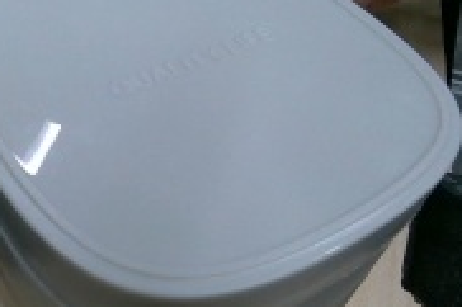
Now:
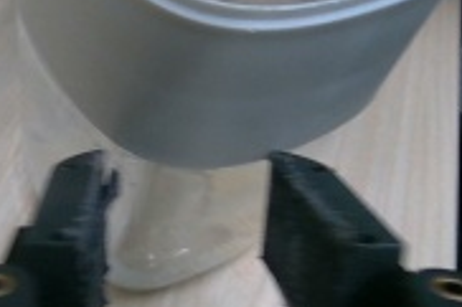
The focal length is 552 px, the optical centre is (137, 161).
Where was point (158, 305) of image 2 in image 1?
out of view
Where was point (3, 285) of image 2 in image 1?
on the gripper
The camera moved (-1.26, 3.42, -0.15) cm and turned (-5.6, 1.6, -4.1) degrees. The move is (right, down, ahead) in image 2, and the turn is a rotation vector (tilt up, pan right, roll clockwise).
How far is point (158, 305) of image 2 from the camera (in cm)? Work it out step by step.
Same point in image 1: out of view, so can't triangulate
Estimated depth ≈ 15.7 cm
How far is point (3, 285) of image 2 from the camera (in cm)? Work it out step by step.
Same point in image 1: it moves with the camera, so can't triangulate
Estimated depth ≈ 7.0 cm
